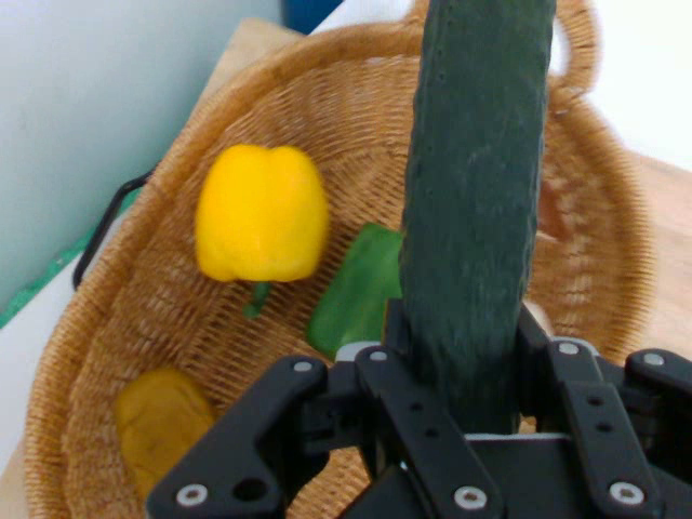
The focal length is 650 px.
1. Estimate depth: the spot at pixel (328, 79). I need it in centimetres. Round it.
approximately 40 centimetres
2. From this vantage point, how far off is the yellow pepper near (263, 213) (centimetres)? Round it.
approximately 34 centimetres
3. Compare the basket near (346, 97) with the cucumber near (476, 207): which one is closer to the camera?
the cucumber
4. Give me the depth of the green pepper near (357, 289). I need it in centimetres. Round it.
approximately 34 centimetres
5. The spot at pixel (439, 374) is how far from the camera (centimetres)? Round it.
approximately 16 centimetres
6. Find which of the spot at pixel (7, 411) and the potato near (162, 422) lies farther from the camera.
the spot at pixel (7, 411)
